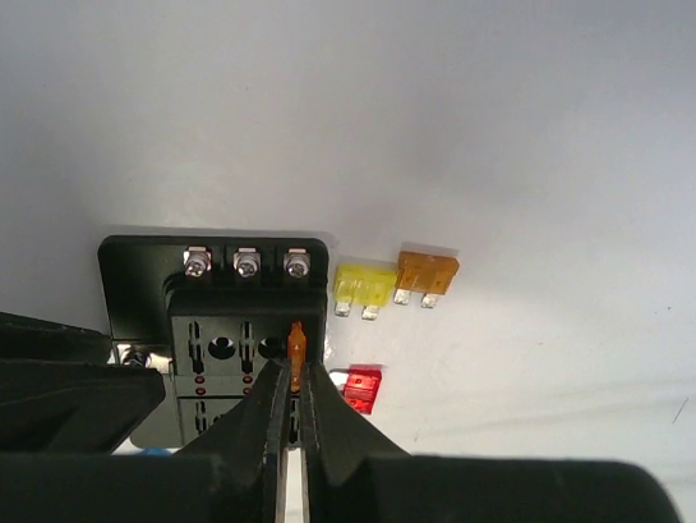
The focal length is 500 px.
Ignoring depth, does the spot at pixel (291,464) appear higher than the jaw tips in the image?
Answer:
No.
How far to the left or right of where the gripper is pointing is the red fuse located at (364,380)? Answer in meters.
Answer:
Looks like 0.028 m right.
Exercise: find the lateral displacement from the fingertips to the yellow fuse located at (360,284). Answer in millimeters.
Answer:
About 24 mm right.
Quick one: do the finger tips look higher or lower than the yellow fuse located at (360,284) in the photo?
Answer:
The finger tips are lower in the photo.
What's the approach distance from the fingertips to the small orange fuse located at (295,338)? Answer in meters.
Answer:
Estimated 0.010 m.
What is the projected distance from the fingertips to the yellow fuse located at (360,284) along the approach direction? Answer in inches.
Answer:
1.1 in forward.
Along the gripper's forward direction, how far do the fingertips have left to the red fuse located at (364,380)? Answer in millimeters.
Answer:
Something like 17 mm.
